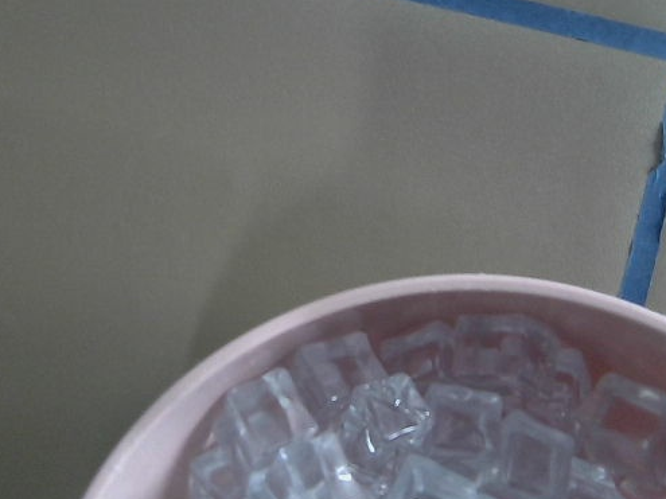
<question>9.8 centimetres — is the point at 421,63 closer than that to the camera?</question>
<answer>no</answer>
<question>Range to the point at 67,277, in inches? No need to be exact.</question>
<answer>roughly 10 inches</answer>
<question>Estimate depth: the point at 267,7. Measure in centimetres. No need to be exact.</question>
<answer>roughly 24 centimetres</answer>
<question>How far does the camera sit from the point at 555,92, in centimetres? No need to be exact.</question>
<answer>roughly 23 centimetres</answer>
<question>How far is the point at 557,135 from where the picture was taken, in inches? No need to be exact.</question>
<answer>roughly 9 inches</answer>
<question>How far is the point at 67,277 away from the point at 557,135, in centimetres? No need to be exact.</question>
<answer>roughly 20 centimetres</answer>
